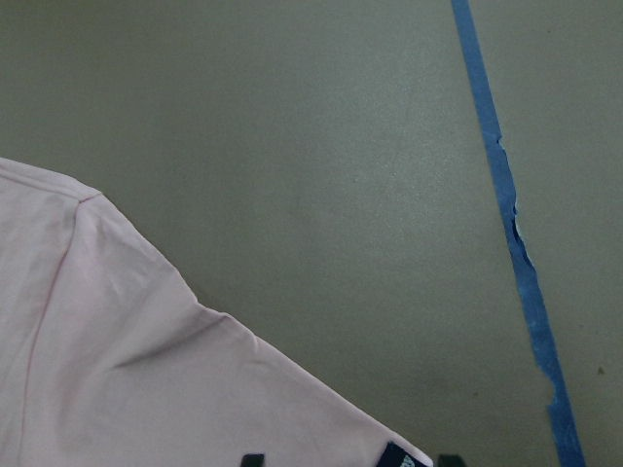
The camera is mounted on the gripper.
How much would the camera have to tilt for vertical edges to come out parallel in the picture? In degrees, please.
69
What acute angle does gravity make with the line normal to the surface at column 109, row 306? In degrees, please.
2
